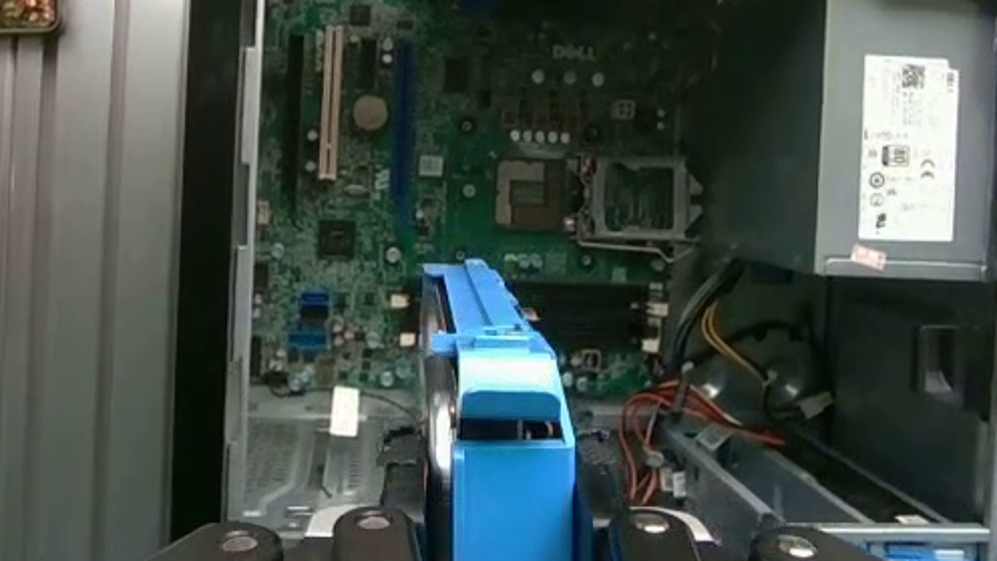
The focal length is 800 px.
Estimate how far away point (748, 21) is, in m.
0.404
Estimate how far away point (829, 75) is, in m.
0.333
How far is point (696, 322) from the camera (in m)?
0.482
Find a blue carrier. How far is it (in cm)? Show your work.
Position in the image: (503, 459)
Endpoints: (454, 435), (570, 422)
Apparent size = sqrt((570 - 454)^2 + (435 - 422)^2) = 117 px
True size ≈ 2.1 cm
Depth = focal length * true size / apparent size = 800 * 2.1 / 117 = 14.4 cm
